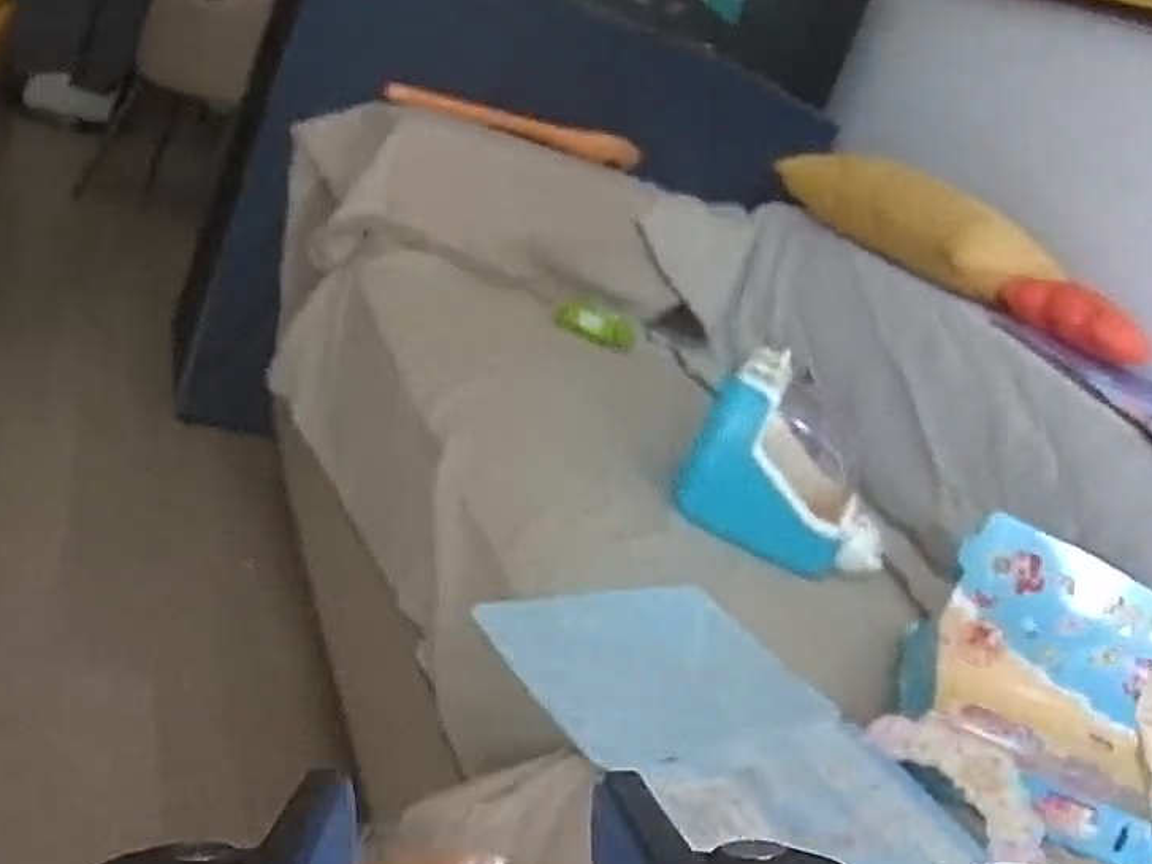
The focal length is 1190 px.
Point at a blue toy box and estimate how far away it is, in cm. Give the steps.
Pixel: (766, 466)
Edge pixels: (713, 395), (808, 578)
Span in the image = √((808 - 713)² + (578 - 395)²) = 206 px
Real span ≈ 19.8 cm
Distance from the camera = focal length × real span / span in the image = 1190 × 19.8 / 206 = 114.4 cm
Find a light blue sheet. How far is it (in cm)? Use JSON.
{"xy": [639, 672], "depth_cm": 86.2}
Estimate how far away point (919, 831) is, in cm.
74.1
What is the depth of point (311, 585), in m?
1.559
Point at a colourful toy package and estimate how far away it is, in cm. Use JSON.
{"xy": [1051, 657], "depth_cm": 102.6}
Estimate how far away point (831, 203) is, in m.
1.646
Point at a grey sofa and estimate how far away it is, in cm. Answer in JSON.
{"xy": [544, 451], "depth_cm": 118.8}
